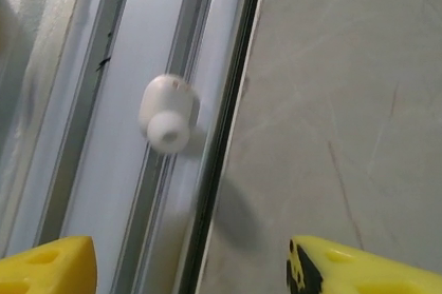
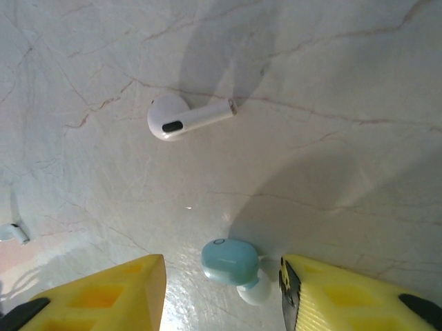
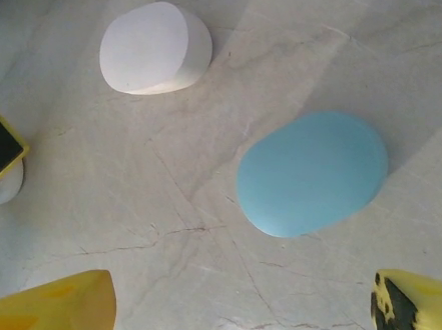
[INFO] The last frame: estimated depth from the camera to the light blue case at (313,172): 0.143m
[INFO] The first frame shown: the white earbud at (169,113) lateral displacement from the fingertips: 0.006m left
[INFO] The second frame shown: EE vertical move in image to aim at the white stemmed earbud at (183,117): Up
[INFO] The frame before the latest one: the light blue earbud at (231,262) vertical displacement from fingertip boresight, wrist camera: 0.002m up
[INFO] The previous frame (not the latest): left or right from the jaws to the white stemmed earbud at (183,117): Left
